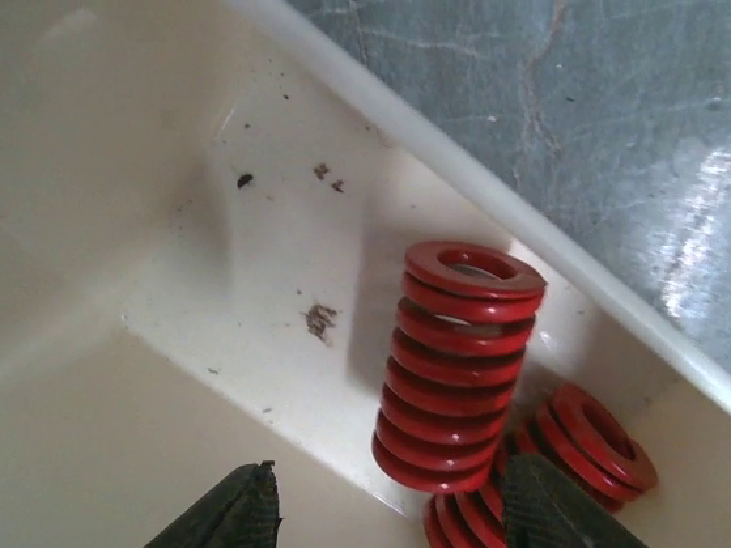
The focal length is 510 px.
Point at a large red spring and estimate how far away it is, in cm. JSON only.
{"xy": [471, 301], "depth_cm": 9.7}
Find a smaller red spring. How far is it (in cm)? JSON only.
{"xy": [573, 430], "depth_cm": 11.1}
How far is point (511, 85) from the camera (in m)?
0.108
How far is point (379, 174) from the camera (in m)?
0.117
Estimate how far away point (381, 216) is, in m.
0.121
